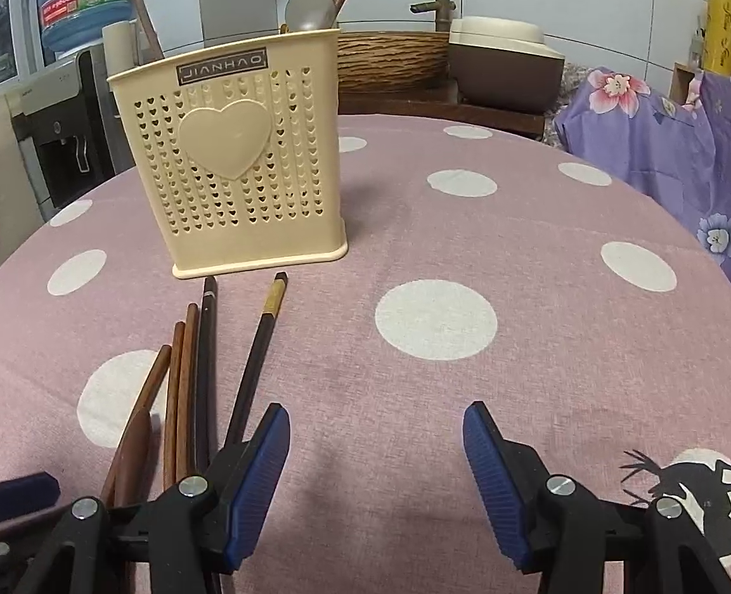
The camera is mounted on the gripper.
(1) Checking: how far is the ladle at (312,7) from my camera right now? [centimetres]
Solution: About 20.3 centimetres.
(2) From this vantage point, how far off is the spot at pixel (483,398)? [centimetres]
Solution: About 17.9 centimetres.
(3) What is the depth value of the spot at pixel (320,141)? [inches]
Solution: About 8.6 inches.
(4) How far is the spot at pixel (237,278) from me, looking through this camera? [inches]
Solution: About 10.4 inches.
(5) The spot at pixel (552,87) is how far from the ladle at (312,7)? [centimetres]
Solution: About 60.9 centimetres.
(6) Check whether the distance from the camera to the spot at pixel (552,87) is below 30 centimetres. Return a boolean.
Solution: False
